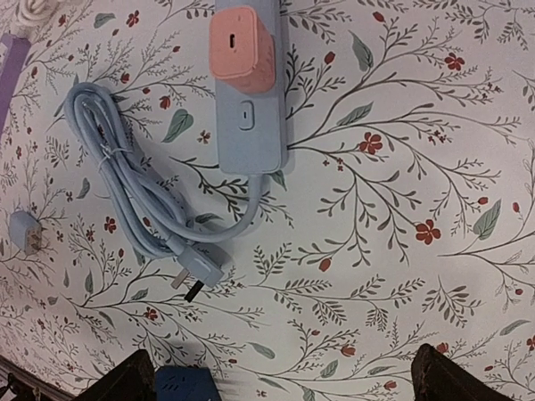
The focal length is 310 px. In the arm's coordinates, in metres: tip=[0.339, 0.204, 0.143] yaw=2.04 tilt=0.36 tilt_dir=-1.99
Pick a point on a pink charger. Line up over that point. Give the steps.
Pink charger: pixel (241, 45)
Spot straight below the gripper: (323, 255)
Error right in the image ≈ -0.034 m
Error up in the image ≈ 0.132 m
Image right, in the arm's axes = (cos(yaw), sin(yaw)) = (cos(2.04), sin(2.04)) = (-0.452, 0.892)
Image up, in the arm's axes = (-sin(yaw), cos(yaw)) = (-0.892, -0.452)
Move = error right × image right + error up × image up = -0.034 × (-0.452, 0.892) + 0.132 × (-0.892, -0.452) = (-0.102, -0.090) m
Target = tip + move = (0.339, 0.204) + (-0.102, -0.090) = (0.237, 0.114) m
Length of the move = √((-0.102)² + (-0.090)²) = 0.136 m
Lined up already (within 0.02 m)? 0.136 ≥ 0.02, so no
